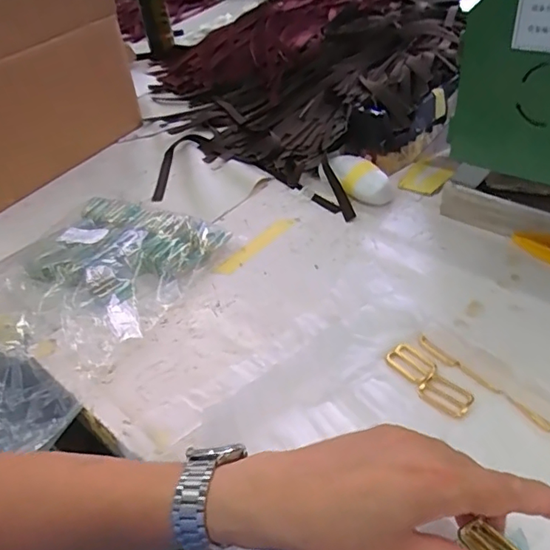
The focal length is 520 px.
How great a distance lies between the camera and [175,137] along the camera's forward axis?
0.919 metres

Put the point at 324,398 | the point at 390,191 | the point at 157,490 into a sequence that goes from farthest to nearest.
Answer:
the point at 390,191 > the point at 324,398 > the point at 157,490

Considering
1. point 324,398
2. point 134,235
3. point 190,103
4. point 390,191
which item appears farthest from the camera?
point 190,103

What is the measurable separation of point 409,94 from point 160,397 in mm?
549

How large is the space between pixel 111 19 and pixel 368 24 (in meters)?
0.467

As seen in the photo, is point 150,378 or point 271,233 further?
point 271,233

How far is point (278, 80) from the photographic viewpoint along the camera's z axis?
98.5 centimetres

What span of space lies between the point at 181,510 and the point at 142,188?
56.9 centimetres

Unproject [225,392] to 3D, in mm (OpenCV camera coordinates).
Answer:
(-47, 111, 497)

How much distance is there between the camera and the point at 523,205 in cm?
62.1

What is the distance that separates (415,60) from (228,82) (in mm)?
396

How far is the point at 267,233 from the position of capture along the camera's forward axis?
2.300 ft

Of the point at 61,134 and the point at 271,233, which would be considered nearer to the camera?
the point at 271,233

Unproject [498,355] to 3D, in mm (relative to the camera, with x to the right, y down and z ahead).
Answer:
(213, 76, 500)

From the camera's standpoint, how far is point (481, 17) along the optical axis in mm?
389

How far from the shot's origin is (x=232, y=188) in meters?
0.786

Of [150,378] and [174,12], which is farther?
[174,12]

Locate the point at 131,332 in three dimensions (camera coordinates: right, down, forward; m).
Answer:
(-0.152, 0.061, 0.554)

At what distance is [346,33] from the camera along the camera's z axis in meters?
1.001

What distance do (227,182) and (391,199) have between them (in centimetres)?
25.0

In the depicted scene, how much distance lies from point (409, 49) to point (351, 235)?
1.380ft

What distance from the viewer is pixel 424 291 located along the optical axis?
572 mm

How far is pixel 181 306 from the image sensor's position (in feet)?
1.951
